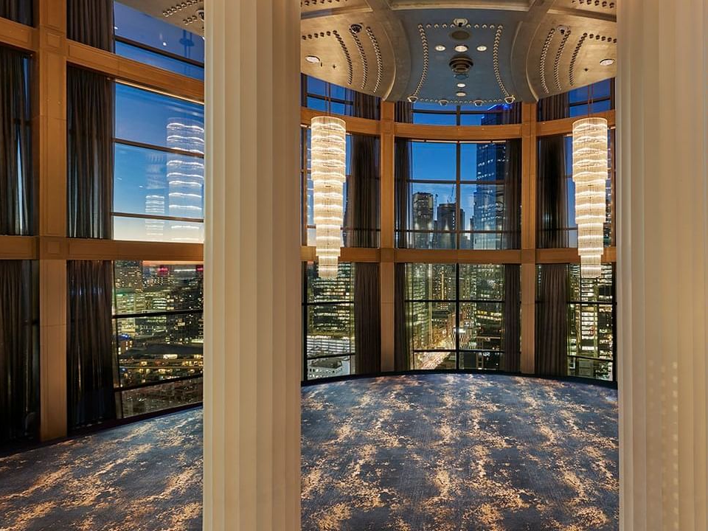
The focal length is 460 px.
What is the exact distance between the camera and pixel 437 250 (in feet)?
33.6

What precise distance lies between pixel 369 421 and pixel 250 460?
20.4 ft

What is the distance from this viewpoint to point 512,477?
5014mm

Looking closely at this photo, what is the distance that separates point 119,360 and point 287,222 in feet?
25.7

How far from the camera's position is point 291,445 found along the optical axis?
1.53 metres

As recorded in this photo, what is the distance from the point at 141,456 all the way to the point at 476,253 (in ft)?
22.6

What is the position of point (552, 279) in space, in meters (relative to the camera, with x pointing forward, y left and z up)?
(9.47, -4.40, -0.30)

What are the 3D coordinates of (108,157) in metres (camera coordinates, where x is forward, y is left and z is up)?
(8.25, 3.59, 1.67)

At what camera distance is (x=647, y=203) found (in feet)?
4.24

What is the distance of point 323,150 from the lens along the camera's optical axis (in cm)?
707

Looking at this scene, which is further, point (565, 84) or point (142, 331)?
point (142, 331)

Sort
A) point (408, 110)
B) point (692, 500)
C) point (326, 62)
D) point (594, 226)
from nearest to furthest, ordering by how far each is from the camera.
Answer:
point (692, 500)
point (326, 62)
point (594, 226)
point (408, 110)

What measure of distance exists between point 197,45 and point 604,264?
9.00m

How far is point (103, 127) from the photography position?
321 inches

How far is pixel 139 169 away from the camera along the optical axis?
8713 millimetres

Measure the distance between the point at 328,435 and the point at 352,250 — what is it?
14.2ft

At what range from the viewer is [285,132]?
59.3 inches

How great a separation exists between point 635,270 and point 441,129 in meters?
9.49

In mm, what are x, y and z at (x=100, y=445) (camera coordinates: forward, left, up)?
(7227, 3242, -2431)

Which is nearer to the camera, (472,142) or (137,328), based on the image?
(137,328)

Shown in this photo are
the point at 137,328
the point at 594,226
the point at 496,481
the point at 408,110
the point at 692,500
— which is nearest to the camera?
the point at 692,500

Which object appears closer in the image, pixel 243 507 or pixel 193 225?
pixel 243 507

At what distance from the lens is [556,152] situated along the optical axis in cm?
954
